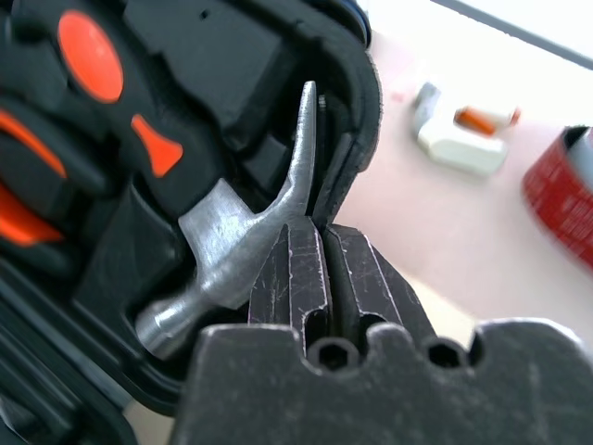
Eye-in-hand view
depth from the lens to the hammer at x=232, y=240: 9.2 cm
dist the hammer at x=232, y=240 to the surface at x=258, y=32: 4.9 cm
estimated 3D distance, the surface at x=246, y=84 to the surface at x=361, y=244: 4.4 cm
